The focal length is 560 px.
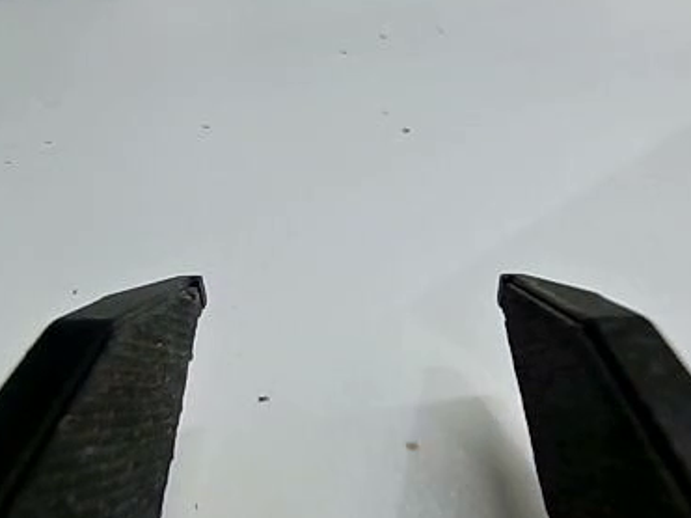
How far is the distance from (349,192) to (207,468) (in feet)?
0.308

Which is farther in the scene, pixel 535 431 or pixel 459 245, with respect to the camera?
pixel 459 245

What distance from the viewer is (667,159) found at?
0.164 m

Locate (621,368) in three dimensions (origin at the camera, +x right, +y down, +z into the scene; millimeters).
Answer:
(31, 12, 65)

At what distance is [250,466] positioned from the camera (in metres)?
0.101

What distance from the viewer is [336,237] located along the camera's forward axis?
15.3 centimetres

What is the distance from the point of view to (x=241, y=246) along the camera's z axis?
15.4 centimetres

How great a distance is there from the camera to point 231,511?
0.094 m

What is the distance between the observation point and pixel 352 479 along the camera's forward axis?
0.097 meters

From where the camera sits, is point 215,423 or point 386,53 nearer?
point 215,423

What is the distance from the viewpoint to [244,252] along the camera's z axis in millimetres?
152

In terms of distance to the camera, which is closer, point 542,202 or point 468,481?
point 468,481

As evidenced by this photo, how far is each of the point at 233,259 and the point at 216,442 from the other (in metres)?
0.056

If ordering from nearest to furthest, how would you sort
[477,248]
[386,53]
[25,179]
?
[477,248] → [25,179] → [386,53]

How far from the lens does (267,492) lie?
0.096 meters

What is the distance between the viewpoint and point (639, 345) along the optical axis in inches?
2.68

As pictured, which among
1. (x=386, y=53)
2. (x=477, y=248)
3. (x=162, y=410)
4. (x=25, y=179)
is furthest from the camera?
(x=386, y=53)

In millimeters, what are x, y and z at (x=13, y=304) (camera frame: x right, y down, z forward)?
(-86, 12, 145)

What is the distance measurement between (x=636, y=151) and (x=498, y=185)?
4.3 centimetres

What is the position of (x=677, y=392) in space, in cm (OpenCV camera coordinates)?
(3.6, 1.4, 6.2)

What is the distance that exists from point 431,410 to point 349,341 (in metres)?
0.024

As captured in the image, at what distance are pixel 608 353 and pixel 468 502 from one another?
0.128 ft
